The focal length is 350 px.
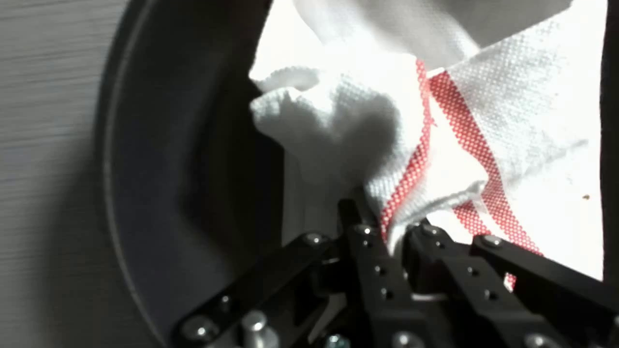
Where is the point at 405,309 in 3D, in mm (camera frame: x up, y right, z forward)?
(-31, 22, 83)

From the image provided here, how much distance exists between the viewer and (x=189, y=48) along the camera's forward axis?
15.8 cm

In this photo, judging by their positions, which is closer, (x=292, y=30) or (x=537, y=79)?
(x=537, y=79)

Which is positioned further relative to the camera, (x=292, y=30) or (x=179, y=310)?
(x=179, y=310)

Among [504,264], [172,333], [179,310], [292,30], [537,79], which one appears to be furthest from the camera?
[179,310]

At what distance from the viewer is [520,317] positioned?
3.17 inches

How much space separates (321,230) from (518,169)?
91 millimetres

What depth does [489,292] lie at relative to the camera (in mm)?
91

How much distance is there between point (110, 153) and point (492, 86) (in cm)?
15.9

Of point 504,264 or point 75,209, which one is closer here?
point 504,264

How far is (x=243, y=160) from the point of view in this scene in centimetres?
19.2

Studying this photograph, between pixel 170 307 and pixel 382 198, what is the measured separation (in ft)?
0.401

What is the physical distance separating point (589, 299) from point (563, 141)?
0.074 m

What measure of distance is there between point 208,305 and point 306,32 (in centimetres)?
12.7

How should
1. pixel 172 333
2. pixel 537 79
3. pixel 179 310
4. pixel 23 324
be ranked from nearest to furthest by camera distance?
pixel 172 333
pixel 537 79
pixel 179 310
pixel 23 324

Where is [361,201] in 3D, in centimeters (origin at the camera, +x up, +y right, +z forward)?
(-1.2, 2.2, 15.2)

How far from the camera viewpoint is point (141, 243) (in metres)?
0.167

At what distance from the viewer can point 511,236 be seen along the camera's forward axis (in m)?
0.155

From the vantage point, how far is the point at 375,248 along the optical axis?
113 mm

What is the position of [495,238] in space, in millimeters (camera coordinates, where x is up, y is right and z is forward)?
(-22, 64, 124)

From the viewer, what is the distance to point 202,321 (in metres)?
0.083

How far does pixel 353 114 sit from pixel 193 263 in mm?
121

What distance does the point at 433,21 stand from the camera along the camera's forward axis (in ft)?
0.542
